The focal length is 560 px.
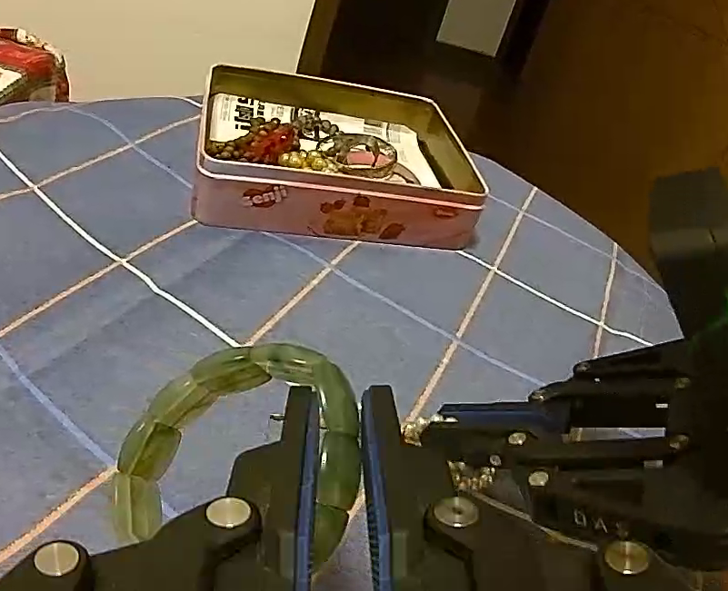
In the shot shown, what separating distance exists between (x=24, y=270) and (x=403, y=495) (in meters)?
0.25

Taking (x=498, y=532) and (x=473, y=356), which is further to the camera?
(x=473, y=356)

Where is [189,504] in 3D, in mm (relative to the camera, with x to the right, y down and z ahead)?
(-67, 83, 201)

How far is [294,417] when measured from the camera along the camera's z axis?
0.11 meters

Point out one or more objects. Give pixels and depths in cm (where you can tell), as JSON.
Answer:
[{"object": "green jade bracelet", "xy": [229, 432]}, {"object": "blue checked tablecloth", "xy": [38, 287], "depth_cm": 25.2}]

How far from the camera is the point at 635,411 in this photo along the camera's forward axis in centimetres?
20.2

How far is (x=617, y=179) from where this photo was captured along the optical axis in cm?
136.1

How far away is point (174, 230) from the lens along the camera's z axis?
323 mm

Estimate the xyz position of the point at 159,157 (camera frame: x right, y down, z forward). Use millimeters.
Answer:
(-146, -98, 373)

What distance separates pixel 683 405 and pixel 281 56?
1.45 m

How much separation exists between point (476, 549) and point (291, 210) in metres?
0.29

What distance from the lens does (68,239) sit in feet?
0.93

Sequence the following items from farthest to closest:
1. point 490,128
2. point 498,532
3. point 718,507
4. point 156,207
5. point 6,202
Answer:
point 490,128 → point 156,207 → point 6,202 → point 718,507 → point 498,532

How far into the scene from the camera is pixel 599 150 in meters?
1.44

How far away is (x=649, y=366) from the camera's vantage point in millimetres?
210

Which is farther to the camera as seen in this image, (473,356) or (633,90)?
(633,90)

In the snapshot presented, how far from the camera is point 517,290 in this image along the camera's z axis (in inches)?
14.93

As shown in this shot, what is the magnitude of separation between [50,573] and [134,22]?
58.89 inches
